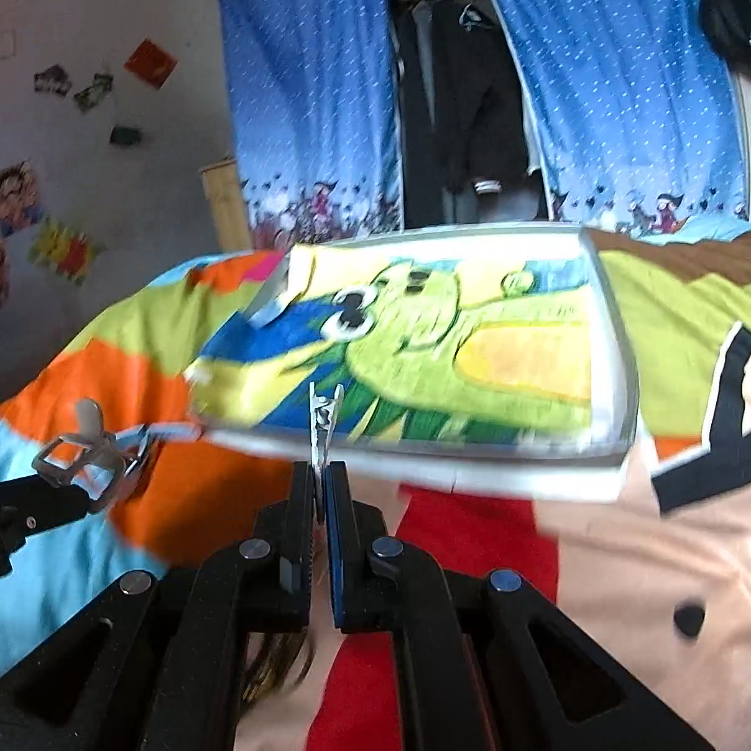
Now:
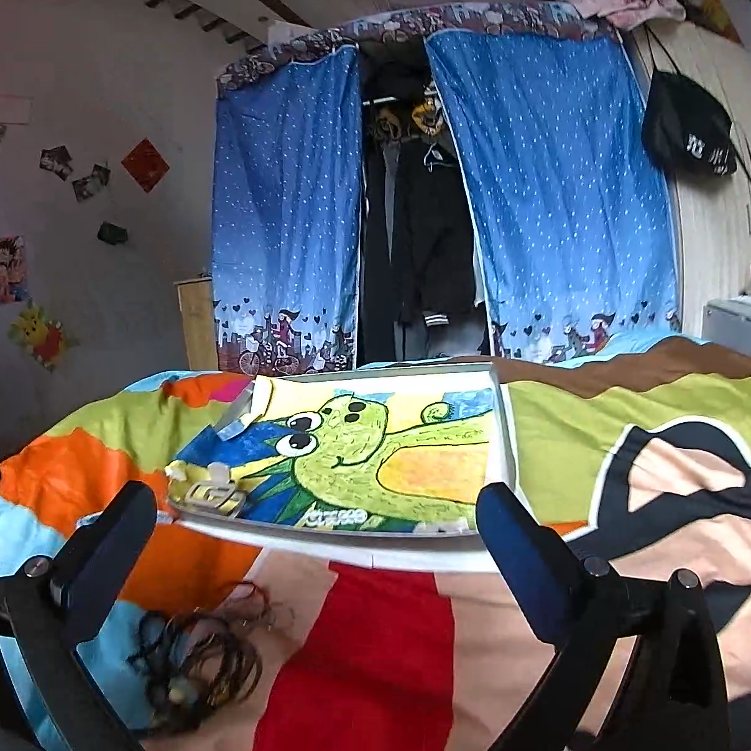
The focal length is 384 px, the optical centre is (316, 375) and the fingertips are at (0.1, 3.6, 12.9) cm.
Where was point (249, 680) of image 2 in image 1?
[298, 663]
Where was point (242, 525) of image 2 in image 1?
[285, 437]
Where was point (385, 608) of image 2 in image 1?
[471, 550]
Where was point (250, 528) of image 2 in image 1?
[294, 440]
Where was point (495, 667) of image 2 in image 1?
[609, 637]
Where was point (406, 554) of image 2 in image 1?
[498, 474]
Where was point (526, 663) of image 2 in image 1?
[644, 634]
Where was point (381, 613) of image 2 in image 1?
[466, 556]
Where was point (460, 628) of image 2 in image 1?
[567, 580]
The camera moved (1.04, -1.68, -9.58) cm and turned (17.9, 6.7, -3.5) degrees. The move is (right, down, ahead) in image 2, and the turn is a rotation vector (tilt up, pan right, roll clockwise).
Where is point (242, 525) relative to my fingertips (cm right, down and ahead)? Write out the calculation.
In image 1: (285, 437)
Lens distortion: too large to triangulate
Depth ≈ 34.9 cm
Right of the camera ≈ -7.1 cm
Down from the camera ≈ 14.6 cm
Offset = (right, down, depth) − fingertips = (-7.1, 14.6, 34.9) − (0.1, 3.6, 12.9) = (-7.2, 11.0, 22.0) cm
Between the fingers? no
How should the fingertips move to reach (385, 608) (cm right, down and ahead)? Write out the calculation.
In image 1: (471, 550)
Lens distortion: too large to triangulate
Depth ≈ 26.9 cm
Right of the camera ≈ 5.7 cm
Down from the camera ≈ 19.1 cm
Offset = (right, down, depth) − fingertips = (5.7, 19.1, 26.9) − (0.1, 3.6, 12.9) = (5.6, 15.5, 14.0) cm
Between the fingers? no
